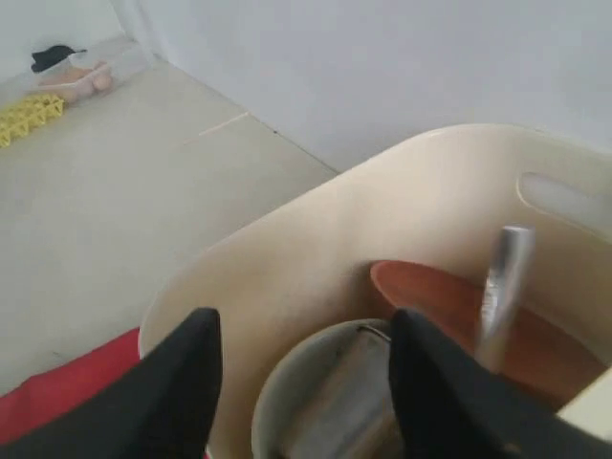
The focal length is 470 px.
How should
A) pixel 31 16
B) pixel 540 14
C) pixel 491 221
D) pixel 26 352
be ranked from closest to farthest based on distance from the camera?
pixel 540 14 → pixel 491 221 → pixel 26 352 → pixel 31 16

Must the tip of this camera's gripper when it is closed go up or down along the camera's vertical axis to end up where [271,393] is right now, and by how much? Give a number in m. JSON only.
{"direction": "down", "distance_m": 0.072}

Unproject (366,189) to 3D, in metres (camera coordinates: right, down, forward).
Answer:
(0.041, -0.013, 0.306)

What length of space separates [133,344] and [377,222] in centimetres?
24.6

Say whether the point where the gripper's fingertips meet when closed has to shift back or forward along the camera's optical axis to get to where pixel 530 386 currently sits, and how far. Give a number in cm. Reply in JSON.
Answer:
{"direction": "forward", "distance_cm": 10.2}

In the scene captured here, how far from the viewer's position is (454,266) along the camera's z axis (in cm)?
35.6

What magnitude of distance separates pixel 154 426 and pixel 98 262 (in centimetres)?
54.9

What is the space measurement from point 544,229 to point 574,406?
6.51 inches

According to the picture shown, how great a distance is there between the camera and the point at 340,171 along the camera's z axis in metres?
0.570

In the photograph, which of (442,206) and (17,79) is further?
(17,79)

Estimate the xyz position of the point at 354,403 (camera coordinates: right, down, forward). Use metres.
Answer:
(0.026, 0.099, 0.244)

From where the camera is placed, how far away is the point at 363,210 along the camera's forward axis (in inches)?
12.27

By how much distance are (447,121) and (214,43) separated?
0.547 meters

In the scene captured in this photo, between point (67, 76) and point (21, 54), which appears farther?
point (21, 54)

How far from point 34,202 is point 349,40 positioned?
597 mm

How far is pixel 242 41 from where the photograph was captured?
66.4cm

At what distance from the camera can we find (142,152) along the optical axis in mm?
810

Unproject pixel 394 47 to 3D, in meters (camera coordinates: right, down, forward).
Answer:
(0.069, -0.125, 0.362)

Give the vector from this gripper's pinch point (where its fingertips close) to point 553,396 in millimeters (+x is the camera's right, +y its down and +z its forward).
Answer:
(111, 50, 95)

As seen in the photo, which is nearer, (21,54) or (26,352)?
(26,352)

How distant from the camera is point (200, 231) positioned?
1.853 ft

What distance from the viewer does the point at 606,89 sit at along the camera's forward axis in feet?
0.749

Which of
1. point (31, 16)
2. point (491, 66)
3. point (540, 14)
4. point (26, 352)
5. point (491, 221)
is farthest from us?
point (31, 16)

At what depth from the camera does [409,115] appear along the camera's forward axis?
38.4cm

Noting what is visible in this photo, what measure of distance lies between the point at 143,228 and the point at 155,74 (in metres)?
0.709

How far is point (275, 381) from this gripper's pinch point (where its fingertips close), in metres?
0.173

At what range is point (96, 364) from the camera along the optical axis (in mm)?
408
